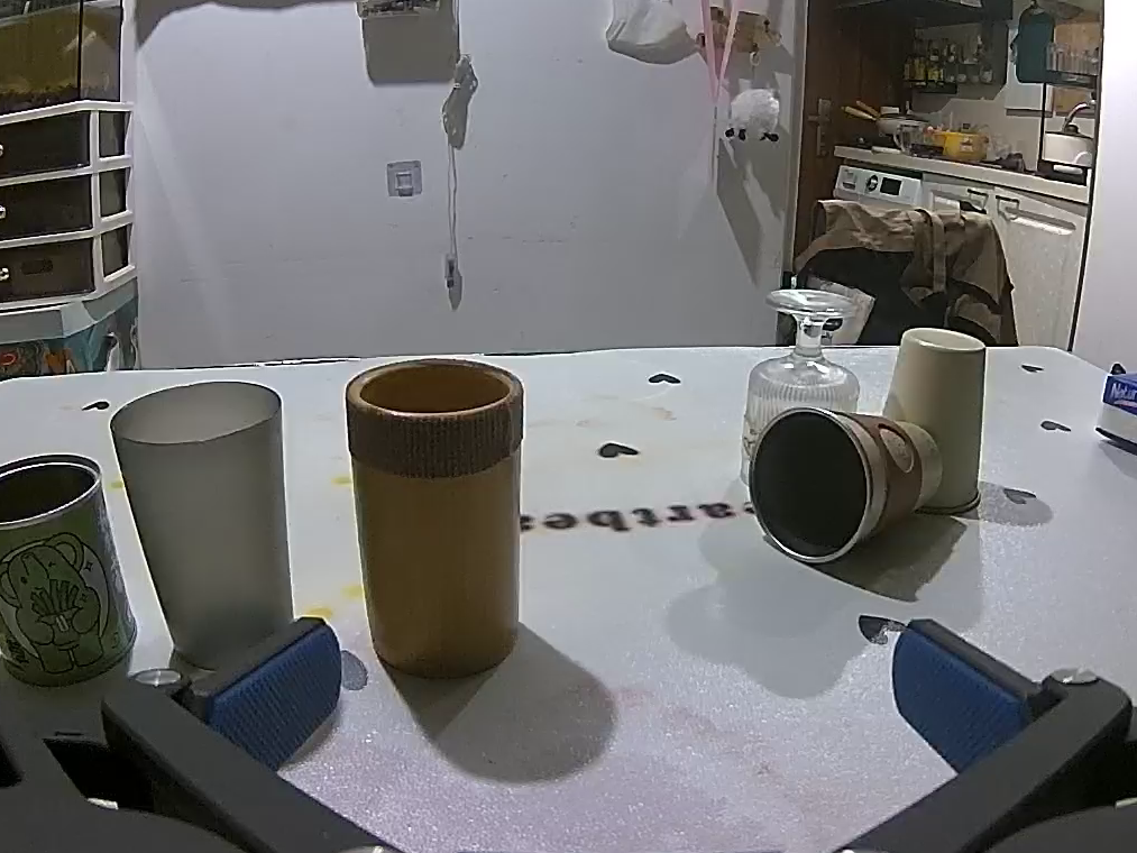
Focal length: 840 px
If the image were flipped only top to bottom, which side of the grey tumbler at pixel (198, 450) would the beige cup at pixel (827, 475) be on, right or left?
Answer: Right.
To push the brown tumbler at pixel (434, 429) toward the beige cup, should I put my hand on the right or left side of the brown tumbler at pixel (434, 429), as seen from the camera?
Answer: Left.
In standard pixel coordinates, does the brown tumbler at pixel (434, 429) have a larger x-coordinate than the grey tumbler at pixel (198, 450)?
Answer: Yes.
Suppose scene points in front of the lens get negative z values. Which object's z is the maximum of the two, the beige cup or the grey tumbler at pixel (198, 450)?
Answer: The grey tumbler.
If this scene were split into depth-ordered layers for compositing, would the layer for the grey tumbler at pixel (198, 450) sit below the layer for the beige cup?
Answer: No.
